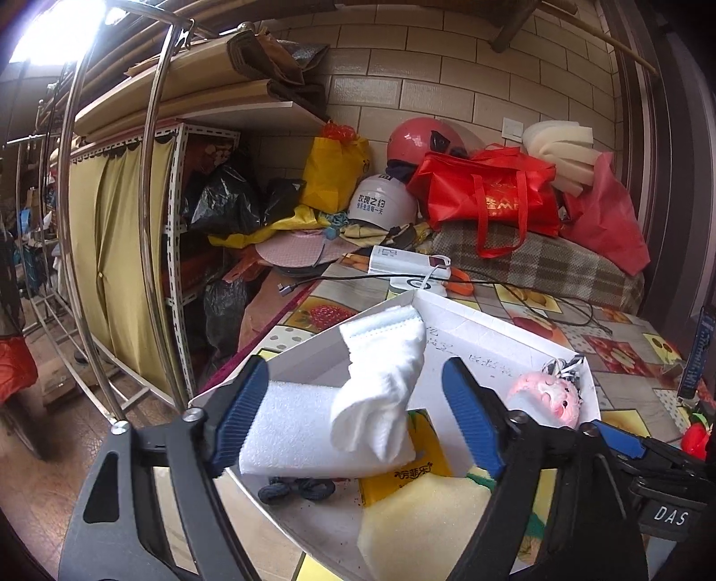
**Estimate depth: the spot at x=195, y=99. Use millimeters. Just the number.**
479

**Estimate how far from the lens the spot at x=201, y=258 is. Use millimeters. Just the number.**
858

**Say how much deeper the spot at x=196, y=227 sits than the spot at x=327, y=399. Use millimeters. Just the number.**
588

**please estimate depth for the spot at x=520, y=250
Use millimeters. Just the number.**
612

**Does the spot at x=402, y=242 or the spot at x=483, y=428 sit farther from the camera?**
spot at x=402, y=242

